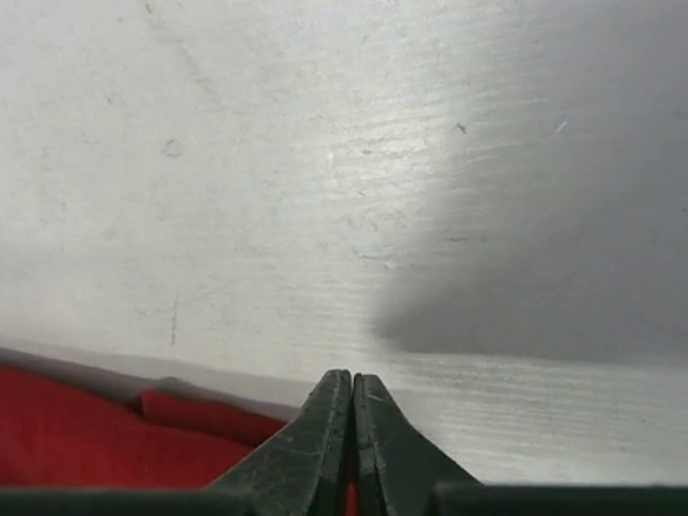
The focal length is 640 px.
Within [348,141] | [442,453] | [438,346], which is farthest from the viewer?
[438,346]

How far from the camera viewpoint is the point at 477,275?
0.134m

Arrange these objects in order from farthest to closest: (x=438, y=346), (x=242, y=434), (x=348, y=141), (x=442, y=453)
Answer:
(x=242, y=434)
(x=438, y=346)
(x=348, y=141)
(x=442, y=453)

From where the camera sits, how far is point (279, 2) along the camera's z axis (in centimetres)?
11.8

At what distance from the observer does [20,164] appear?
0.563ft

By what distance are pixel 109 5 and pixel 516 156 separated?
0.086m

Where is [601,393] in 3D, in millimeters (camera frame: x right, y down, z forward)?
(57, 30, 138)

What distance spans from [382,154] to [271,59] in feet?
0.091

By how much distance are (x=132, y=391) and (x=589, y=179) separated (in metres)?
0.166

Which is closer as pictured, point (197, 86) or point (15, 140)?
point (197, 86)

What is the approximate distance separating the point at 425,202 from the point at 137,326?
4.21 inches

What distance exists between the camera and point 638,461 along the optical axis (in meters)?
0.145

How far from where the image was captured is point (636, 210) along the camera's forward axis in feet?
0.369

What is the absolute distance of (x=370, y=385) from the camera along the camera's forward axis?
0.130 m

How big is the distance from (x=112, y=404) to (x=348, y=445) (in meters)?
0.141

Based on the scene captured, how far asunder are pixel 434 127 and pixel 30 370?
18.9cm

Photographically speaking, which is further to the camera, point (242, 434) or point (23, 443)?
point (23, 443)

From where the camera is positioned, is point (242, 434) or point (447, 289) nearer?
point (447, 289)

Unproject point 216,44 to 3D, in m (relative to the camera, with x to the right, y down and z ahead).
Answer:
(-0.025, -0.041, 0.128)

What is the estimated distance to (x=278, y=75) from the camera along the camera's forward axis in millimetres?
126

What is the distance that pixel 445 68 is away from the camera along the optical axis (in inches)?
4.43

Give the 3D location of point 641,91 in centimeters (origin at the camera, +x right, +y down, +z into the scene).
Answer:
(4.7, -2.6, 10.2)

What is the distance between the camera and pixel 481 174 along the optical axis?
0.121m
